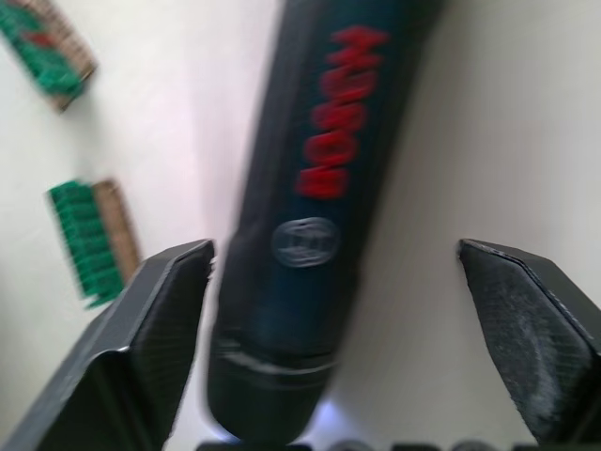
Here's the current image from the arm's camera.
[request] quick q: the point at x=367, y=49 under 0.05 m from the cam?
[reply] No.
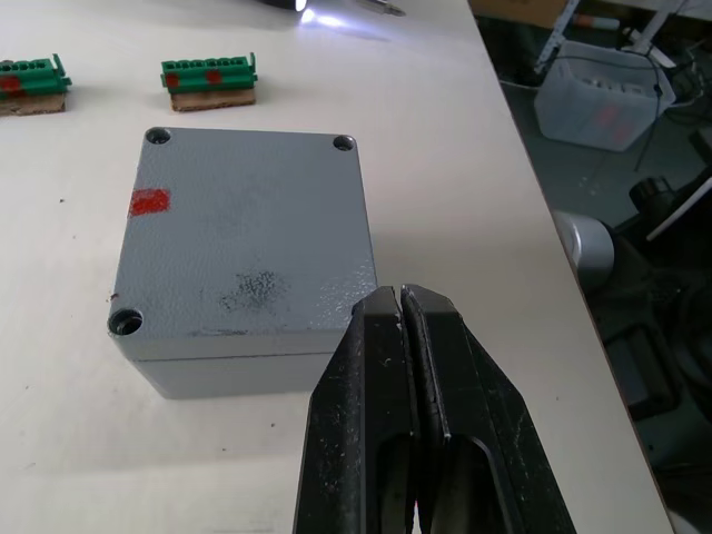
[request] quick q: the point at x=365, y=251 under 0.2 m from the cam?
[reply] Yes.
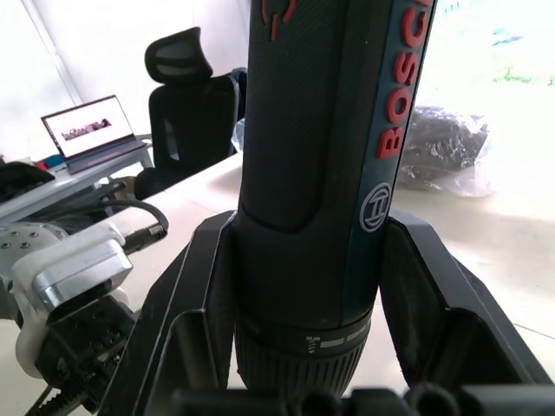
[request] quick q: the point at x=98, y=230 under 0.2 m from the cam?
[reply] Yes.
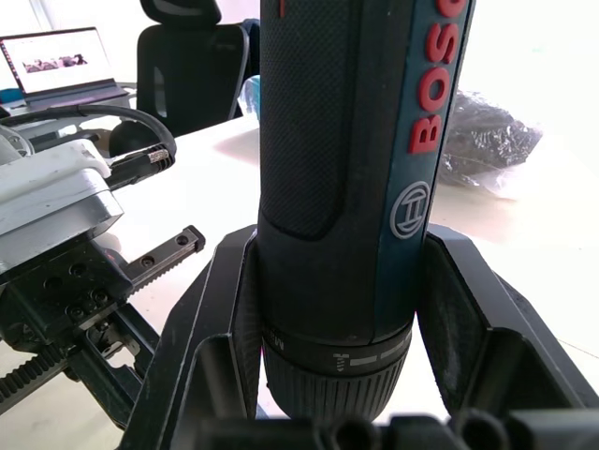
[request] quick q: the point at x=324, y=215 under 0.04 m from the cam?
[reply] No.
